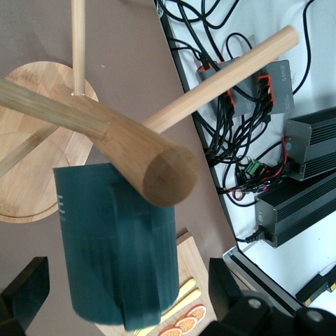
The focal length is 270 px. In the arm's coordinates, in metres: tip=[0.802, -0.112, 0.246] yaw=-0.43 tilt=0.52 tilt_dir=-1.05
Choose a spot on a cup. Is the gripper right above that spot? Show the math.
Cup: pixel (119, 245)
Where the gripper would land: (128, 273)
Error right in the image ≈ -0.010 m
Error up in the image ≈ 0.034 m
Image right, in the arm's axes = (cos(yaw), sin(yaw)) = (cos(-0.43), sin(-0.43)) = (0.909, -0.417)
Image up, in the arm's axes = (-sin(yaw), cos(yaw)) = (0.417, 0.909)
Move = error right × image right + error up × image up = -0.010 × (0.909, -0.417) + 0.034 × (0.417, 0.909) = (0.005, 0.035) m
Target = tip + move = (0.802, -0.112) + (0.005, 0.035) = (0.807, -0.077) m
Distance to move = √(0.005² + 0.035²) = 0.035 m
Lined up (within 0.02 m)? 0.035 ≥ 0.02, so no
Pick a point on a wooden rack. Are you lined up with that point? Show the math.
Wooden rack: pixel (130, 143)
Where the gripper would land: (128, 273)
Error right in the image ≈ -0.005 m
Error up in the image ≈ 0.087 m
Image right, in the arm's axes = (cos(yaw), sin(yaw)) = (cos(-0.43), sin(-0.43)) = (0.909, -0.417)
Image up, in the arm's axes = (-sin(yaw), cos(yaw)) = (0.417, 0.909)
Move = error right × image right + error up × image up = -0.005 × (0.909, -0.417) + 0.087 × (0.417, 0.909) = (0.032, 0.081) m
Target = tip + move = (0.802, -0.112) + (0.032, 0.081) = (0.834, -0.031) m
Distance to move = √(0.032² + 0.081²) = 0.087 m
Lined up (within 0.02 m)? 0.087 ≥ 0.02, so no
